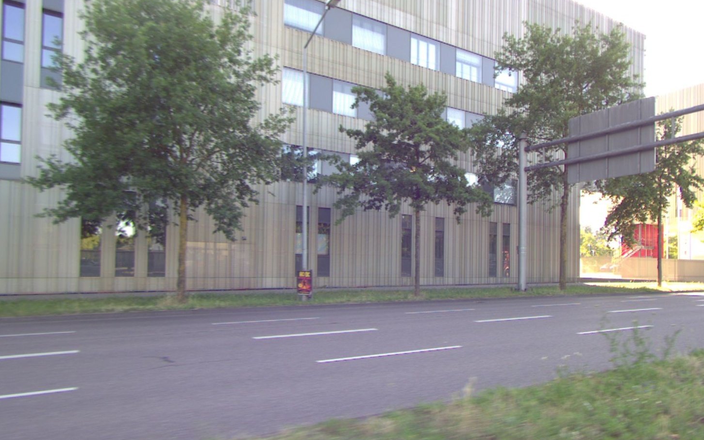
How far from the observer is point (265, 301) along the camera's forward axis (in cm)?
1616

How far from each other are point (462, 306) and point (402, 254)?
42.5ft

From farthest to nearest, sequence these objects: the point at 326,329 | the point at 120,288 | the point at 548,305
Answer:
the point at 120,288 > the point at 548,305 > the point at 326,329

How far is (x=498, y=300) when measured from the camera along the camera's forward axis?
18.4m

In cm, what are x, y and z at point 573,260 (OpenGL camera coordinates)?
(1764, -311, -3729)

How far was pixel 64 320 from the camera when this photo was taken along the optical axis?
11838 mm

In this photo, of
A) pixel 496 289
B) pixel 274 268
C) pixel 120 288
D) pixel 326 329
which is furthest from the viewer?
pixel 274 268

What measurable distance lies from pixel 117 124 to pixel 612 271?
3943 cm

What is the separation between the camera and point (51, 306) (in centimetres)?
1358

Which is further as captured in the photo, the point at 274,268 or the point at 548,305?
the point at 274,268

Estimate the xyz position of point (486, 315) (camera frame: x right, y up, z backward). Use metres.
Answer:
(3.69, -2.51, -12.78)

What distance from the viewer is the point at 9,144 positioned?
2187 cm

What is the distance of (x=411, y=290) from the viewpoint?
2088 cm

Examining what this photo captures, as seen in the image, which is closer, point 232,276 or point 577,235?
point 232,276

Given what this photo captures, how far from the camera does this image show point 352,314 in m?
13.2

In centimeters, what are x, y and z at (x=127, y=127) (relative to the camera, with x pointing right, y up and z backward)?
(-606, 237, -1335)

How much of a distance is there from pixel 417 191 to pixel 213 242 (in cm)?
1014

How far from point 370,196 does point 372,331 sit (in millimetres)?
14504

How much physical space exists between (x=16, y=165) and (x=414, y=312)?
1702 centimetres

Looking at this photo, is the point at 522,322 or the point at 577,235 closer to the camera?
the point at 522,322

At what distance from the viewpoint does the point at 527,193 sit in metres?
28.6

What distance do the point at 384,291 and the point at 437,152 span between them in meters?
6.37

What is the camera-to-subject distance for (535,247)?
35.1 m
